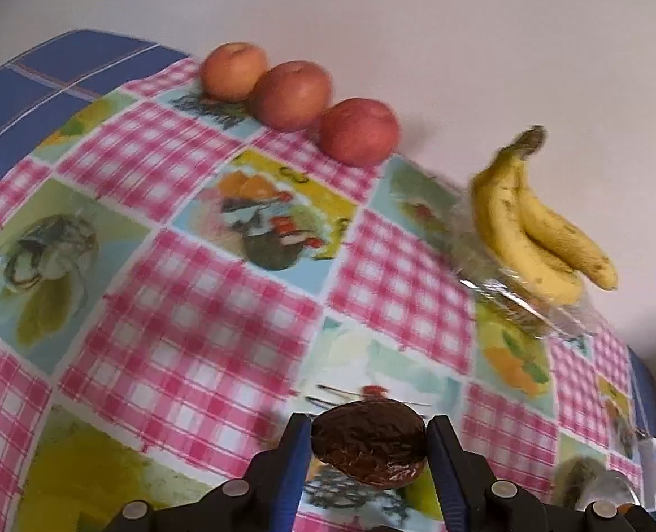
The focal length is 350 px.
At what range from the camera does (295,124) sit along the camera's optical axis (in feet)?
1.066

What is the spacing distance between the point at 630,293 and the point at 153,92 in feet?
2.254

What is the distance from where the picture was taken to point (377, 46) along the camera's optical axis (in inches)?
13.01

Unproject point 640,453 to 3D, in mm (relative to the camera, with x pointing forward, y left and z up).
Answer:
(290, -451, -248)

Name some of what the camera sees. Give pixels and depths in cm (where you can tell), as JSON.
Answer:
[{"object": "dark brown wrinkled fruit", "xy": [368, 442], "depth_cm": 10.4}, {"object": "checked tablecloth", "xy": [178, 329], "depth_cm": 18.5}, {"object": "clear container", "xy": [529, 295]}]

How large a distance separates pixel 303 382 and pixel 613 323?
0.548 m

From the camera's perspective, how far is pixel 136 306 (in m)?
0.182

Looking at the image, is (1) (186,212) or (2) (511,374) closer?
(1) (186,212)

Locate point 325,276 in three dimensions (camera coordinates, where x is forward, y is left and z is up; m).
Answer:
(0.243, 0.002, -0.007)

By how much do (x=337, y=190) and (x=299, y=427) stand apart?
241 millimetres

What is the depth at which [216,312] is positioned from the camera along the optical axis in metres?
0.200

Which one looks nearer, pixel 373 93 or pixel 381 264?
pixel 381 264

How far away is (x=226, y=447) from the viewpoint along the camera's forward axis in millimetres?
158

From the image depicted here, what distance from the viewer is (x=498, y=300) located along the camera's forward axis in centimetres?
30.4

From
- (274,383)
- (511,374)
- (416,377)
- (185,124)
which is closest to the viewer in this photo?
(274,383)

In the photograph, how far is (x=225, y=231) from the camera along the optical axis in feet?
0.767

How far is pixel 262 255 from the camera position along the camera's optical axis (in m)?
0.233

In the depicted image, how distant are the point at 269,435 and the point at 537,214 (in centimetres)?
28.8
